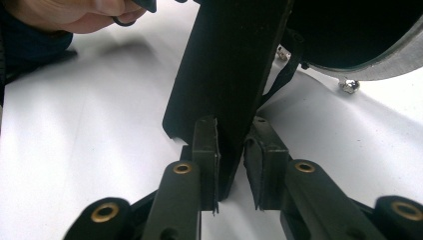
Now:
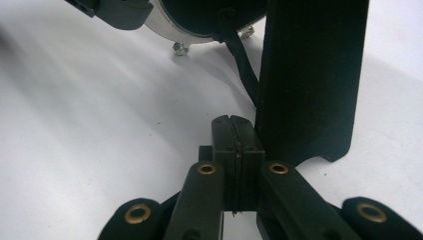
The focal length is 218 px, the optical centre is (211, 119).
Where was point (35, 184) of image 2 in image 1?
[126, 167]
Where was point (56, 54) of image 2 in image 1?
[148, 72]
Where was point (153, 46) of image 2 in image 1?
hidden
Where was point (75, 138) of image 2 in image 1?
[155, 136]
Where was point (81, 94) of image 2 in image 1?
[162, 103]
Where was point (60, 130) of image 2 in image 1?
[146, 129]
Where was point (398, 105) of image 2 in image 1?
out of view
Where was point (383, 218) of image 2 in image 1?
on the gripper
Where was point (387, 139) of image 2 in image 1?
out of view
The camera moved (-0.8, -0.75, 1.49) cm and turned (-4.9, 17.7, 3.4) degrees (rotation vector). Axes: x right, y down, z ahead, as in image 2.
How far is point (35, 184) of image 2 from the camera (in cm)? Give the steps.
Match in image 1: (126, 167)
Lens distortion: small
Without the rotation = (126, 167) rotated by (4.9, -17.7, -3.4) degrees = (40, 163)
Disparity in y = 163 - 184 = -21 px
Pixels from centre = 163 - 119 = 44 px
Depth = (focal length × move down - pixels from centre × move ahead) / disparity = (218 × (-0.75) - 44 × 1.49) / (-21) = (-163.5 - 65.56) / (-21) = -229.06 / (-21) = 10.9 cm
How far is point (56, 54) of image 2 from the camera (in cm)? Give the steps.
Match in image 1: (148, 72)
Lens distortion: small
Without the rotation = (148, 72) rotated by (4.9, -17.7, -3.4) degrees = (58, 49)
Disparity in y = 49 - 54 = -5 px, too small to triangulate
Depth ≈ 15.5 cm
